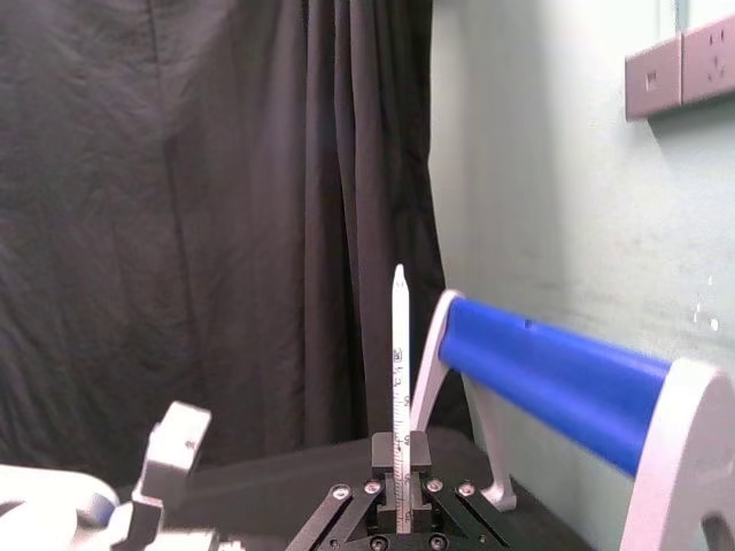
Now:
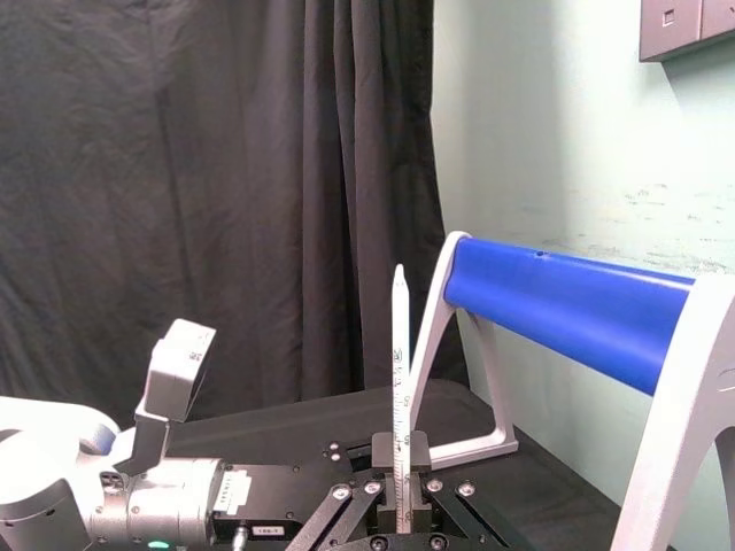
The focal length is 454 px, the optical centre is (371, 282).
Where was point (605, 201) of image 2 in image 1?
[600, 249]
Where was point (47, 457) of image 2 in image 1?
[45, 533]
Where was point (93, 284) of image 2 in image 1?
[98, 325]
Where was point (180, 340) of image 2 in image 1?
[177, 428]
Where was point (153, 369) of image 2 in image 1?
[150, 458]
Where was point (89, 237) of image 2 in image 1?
[95, 279]
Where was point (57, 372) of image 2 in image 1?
[60, 413]
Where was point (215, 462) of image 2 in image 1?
[210, 533]
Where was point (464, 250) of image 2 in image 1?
[457, 312]
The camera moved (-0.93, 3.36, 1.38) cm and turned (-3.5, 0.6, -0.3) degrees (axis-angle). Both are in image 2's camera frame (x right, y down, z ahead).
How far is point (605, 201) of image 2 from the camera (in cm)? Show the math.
Same point in image 1: (600, 249)
Lens distortion: small
Without the rotation = (600, 249) rotated by (3.5, -0.6, 0.3) degrees = (596, 222)
Parallax in y = 222 - 201 = 21 px
Pixels from centre = 222 - 282 = -60 px
Depth = (focal length × move down - pixels from centre × move ahead) / parallax = (454 × 3.36 - (-60) × 1.38) / 21 = (1525.44 - (-82.8)) / 21 = 1608.24 / 21 = 76.6 cm
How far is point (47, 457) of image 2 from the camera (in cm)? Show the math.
Same point in image 1: (45, 533)
Lens distortion: small
Without the rotation = (45, 533) rotated by (3.5, -0.6, 0.3) degrees = (47, 498)
Parallax in y = 498 - 457 = 41 px
Pixels from centre = 498 - 282 = 216 px
Depth = (focal length × move down - pixels from centre × move ahead) / parallax = (454 × 3.36 - 216 × 1.38) / 41 = (1525.44 - 298.08) / 41 = 1227.36 / 41 = 29.9 cm
